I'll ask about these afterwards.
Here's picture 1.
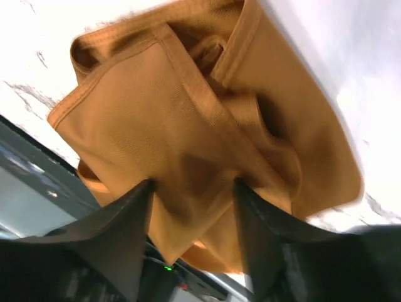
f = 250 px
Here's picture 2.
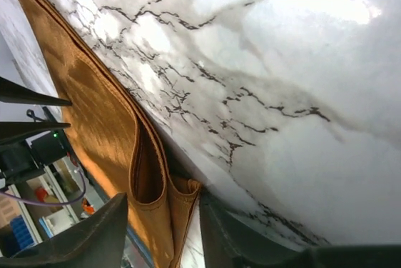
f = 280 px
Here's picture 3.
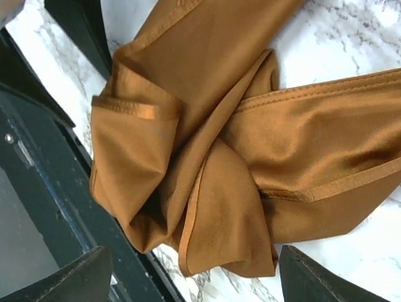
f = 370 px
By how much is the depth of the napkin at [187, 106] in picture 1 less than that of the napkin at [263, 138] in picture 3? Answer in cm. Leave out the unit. 12.3
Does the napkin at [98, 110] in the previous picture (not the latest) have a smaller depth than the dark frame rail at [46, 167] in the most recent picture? yes
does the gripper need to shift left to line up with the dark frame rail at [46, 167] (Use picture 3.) yes
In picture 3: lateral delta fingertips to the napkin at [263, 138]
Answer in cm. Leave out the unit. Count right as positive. 4.1
